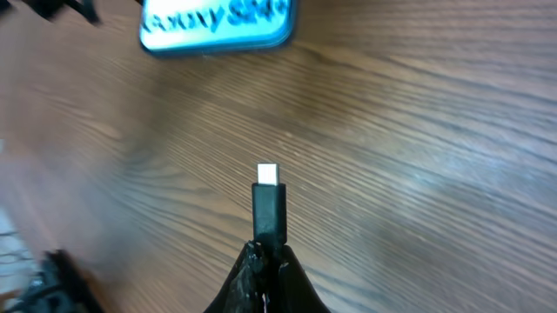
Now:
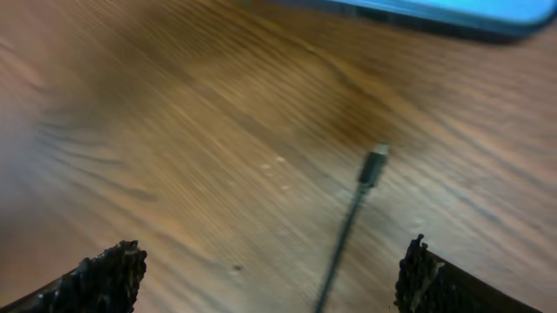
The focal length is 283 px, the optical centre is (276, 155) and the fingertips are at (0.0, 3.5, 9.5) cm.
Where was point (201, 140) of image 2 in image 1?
[231, 138]
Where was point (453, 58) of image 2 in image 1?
[399, 10]
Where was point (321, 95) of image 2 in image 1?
[306, 76]
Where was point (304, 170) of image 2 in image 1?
[308, 137]
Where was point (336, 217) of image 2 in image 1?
[342, 165]
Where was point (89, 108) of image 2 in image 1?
[152, 141]
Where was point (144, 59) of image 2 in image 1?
[178, 93]
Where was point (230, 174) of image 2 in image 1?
[258, 156]
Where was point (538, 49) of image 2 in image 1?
out of view
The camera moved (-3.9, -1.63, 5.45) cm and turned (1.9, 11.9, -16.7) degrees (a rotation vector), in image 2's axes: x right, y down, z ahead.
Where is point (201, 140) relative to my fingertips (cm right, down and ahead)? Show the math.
Same point in image 1: (231, 138)
Lens distortion: small
With the camera's turn undone = (231, 138) rotated by (-1.9, -11.9, 16.7) degrees = (175, 125)
Disparity in x = 175 − 201 = -26 px
Pixels from centre = 175 − 276 = -101 px
Depth = (focal length × move right − pixels from centre × move ahead) ÷ disparity = (283 × (-3.9) − (-101) × 5.45) ÷ (-26) = (-1103.7 − (-550.45)) ÷ (-26) = -553.25 ÷ (-26) = 21.3 cm
Right of the camera = (x − centre x) × depth ÷ focal length = (201 − 276) × 21.3 ÷ 283 = -5.6 cm
Down from the camera = (y − centre y) × depth ÷ focal length = (140 − 155) × 21.3 ÷ 283 = -1.1 cm
Offset = (right, down, depth) − fingertips = (-5.6, -1.1, 21.3) − (0.0, 3.5, 9.5) = (-5.6, -4.6, 11.8) cm
Between the fingers? no
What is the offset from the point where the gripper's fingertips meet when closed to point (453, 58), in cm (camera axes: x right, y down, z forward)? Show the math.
Same point in image 1: (399, 10)
Lens distortion: small
With the camera's turn undone = (399, 10) rotated by (-1.9, -11.9, 16.7) degrees = (365, 61)
Disparity in x = 365 − 453 = -88 px
Pixels from centre = 365 − 276 = 89 px
Depth = (focal length × move right − pixels from centre × move ahead) ÷ disparity = (283 × (-3.9) − 89 × 5.45) ÷ (-88) = (-1103.7 − 485.05) ÷ (-88) = -1588.75 ÷ (-88) = 18.1 cm
Right of the camera = (x − centre x) × depth ÷ focal length = (453 − 276) × 18.1 ÷ 283 = 11.3 cm
Down from the camera = (y − centre y) × depth ÷ focal length = (58 − 155) × 18.1 ÷ 283 = -6.2 cm
Offset = (right, down, depth) − fingertips = (11.3, -6.2, 18.1) − (0.0, 3.5, 9.5) = (11.3, -9.7, 8.6) cm
Between the fingers? no
